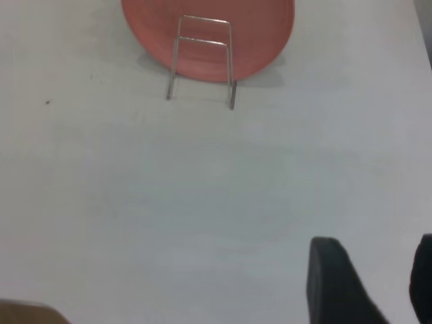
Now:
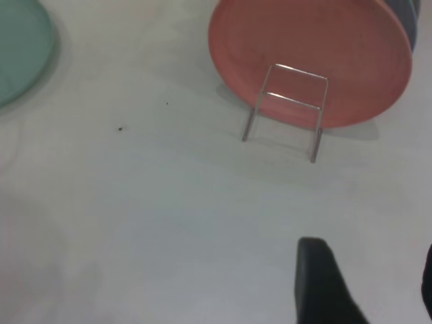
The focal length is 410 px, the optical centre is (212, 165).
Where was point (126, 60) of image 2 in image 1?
[45, 44]
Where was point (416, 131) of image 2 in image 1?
[313, 75]
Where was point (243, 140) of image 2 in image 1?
[167, 98]
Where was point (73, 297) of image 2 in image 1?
[17, 254]
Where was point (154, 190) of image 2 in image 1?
[87, 151]
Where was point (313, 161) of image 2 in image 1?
[232, 108]
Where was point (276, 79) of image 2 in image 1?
[188, 39]
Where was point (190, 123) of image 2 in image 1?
[115, 91]
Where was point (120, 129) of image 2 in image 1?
[47, 102]
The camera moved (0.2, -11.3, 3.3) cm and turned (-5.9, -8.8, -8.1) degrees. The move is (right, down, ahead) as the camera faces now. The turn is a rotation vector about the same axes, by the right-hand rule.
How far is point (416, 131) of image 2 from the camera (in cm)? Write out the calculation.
Match in image 1: (313, 75)
Lens distortion: small
With the camera's turn undone = (313, 75) rotated by (5.9, 8.8, 8.1) degrees = (403, 45)
Parallax in y = 45 − 131 = -86 px
Pixels from centre = 45 − 165 = -120 px
Depth = (focal length × move down − pixels from centre × move ahead) / parallax = (410 × (-11.3) − (-120) × 3.3) / (-86) = (-4633 − (-396)) / (-86) = -4237 / (-86) = 49.3 cm
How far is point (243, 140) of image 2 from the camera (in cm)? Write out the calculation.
Match in image 1: (167, 98)
Lens distortion: small
With the camera's turn undone = (167, 98) rotated by (5.9, 8.8, 8.1) degrees = (243, 53)
Parallax in y = 53 − 140 = -87 px
Pixels from centre = 53 − 165 = -112 px
Depth = (focal length × move down − pixels from centre × move ahead) / parallax = (410 × (-11.3) − (-112) × 3.3) / (-87) = (-4633 − (-369.6)) / (-87) = -4263.4 / (-87) = 49.0 cm
